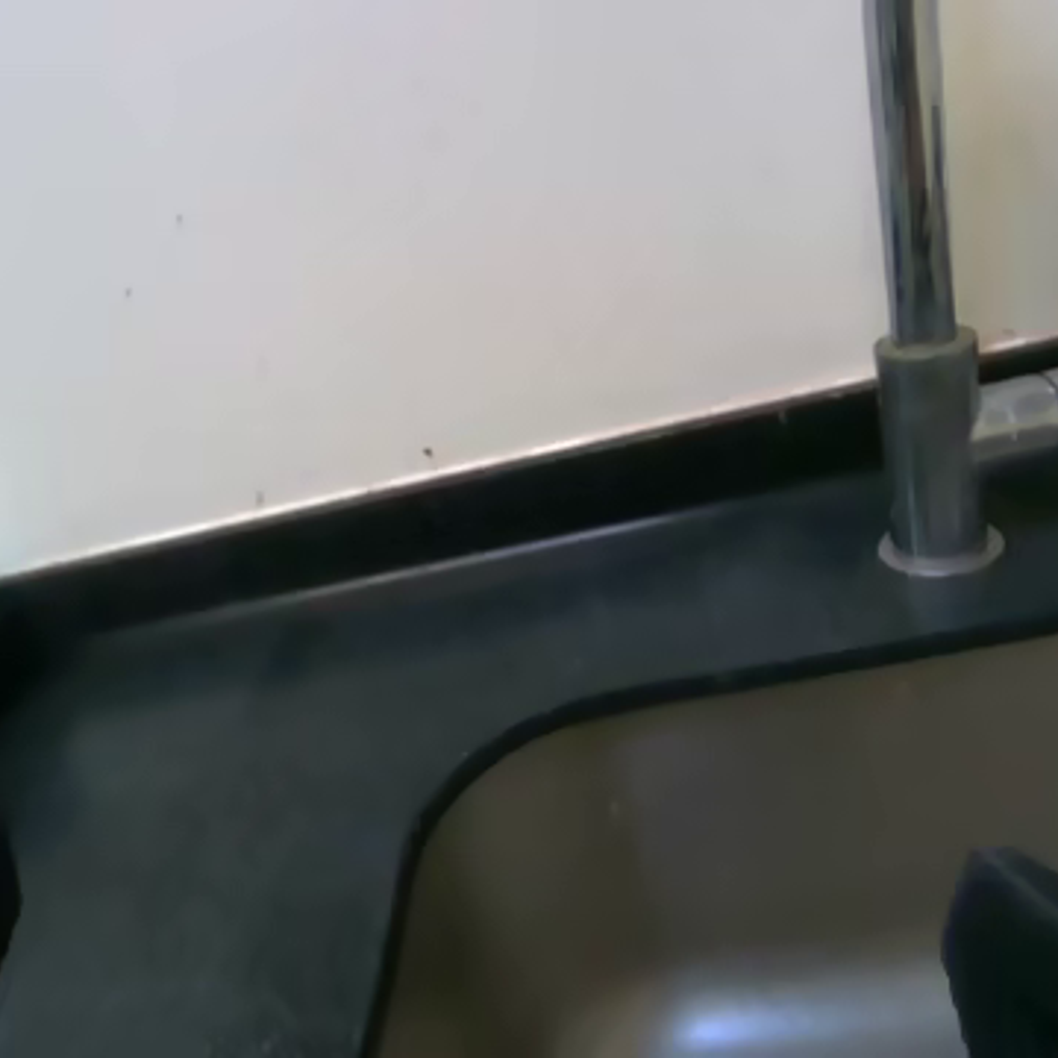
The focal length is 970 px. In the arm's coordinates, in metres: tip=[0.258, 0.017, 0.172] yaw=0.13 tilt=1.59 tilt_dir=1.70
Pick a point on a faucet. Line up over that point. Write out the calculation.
Faucet: pixel (912, 295)
Spot straight below the gripper: below the picture
Gap right in the picture ≈ 0.148 m
Gap up in the picture ≈ 0.301 m
Picture right, in the arm's axes = (cos(yaw), sin(yaw)) = (cos(0.13), sin(0.13)) = (0.992, 0.130)
Picture up, in the arm's axes = (-sin(yaw), cos(yaw)) = (-0.130, 0.992)
Move = gap right * picture right + gap up * picture up = 0.148 * (0.992, 0.130) + 0.301 * (-0.130, 0.992) = (0.108, 0.318) m
Goal = tip + move = (0.258, 0.017) + (0.108, 0.318) = (0.366, 0.335) m
Length of the move = sqrt(0.108^2 + 0.318^2) = 0.336 m
Lined up before the move (within 0.02 m)? 0.336 >= 0.02, so no
